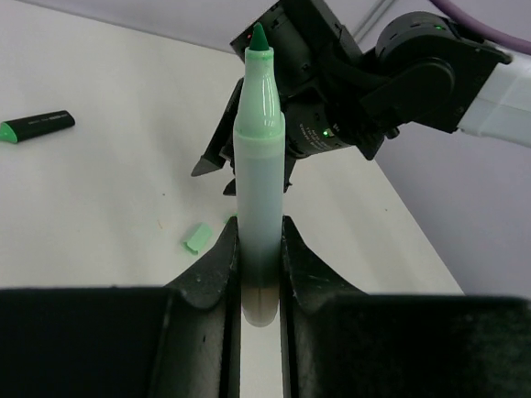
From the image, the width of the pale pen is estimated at 0.5 inches.
